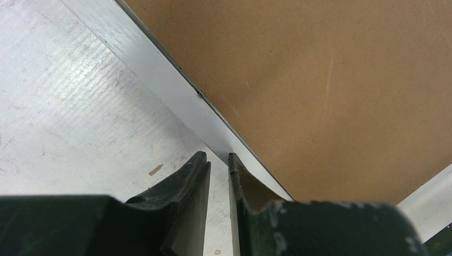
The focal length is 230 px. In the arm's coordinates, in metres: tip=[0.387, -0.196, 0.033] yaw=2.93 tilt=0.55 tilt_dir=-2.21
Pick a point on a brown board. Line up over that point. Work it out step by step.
Brown board: at (322, 74)
Going straight down, the gripper lands at: (215, 154)
Gap right in the image: about 0.068 m
Gap up in the image: about 0.050 m
Image right, in the arm's axes = (cos(yaw), sin(yaw)) = (cos(2.93), sin(2.93)) = (-0.978, 0.210)
Image up, in the arm's axes = (-sin(yaw), cos(yaw)) = (-0.210, -0.978)
Move = gap right * image right + gap up * image up = 0.068 * (-0.978, 0.210) + 0.050 * (-0.210, -0.978) = (-0.077, -0.035) m
New position = tip + move = (0.387, -0.196) + (-0.077, -0.035) = (0.310, -0.231) m
Distance to move = sqrt((-0.077)^2 + (-0.035)^2) = 0.085 m
Lined up before moving (within 0.02 m)? 0.085 >= 0.02, so no
